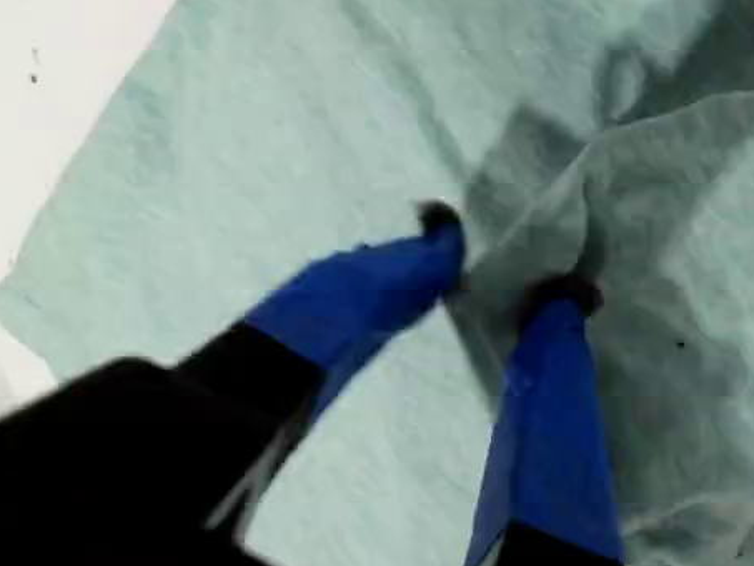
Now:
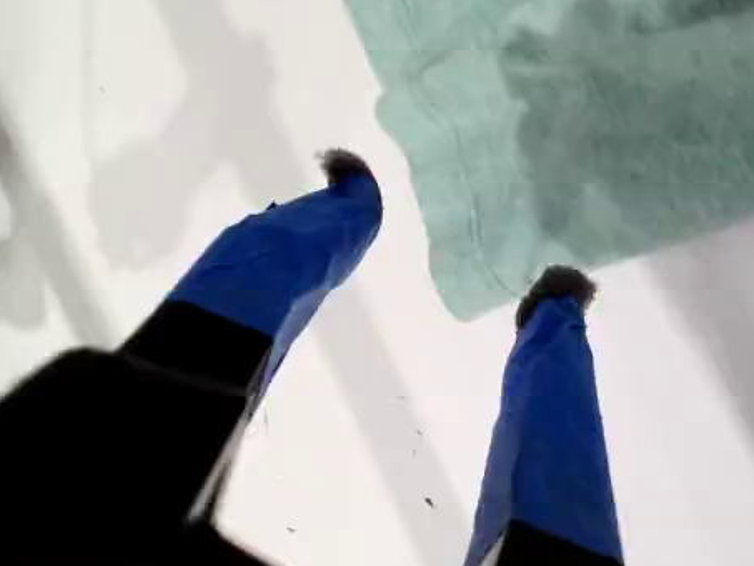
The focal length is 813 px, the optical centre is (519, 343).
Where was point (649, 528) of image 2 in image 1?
out of view
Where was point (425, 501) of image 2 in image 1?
out of view
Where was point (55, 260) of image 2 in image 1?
out of view
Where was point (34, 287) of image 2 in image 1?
out of view
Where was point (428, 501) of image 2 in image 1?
out of view
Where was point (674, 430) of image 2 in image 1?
out of view
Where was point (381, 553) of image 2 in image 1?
out of view
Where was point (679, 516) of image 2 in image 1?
out of view
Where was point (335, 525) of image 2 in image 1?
out of view
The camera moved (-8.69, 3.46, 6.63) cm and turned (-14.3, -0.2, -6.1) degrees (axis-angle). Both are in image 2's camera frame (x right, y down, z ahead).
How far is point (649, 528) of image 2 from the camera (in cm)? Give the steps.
Match in image 1: out of view, so can't triangulate
Depth: about 25.1 cm
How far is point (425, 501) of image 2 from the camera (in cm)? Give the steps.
Match in image 1: out of view, so can't triangulate
Depth: about 30.2 cm
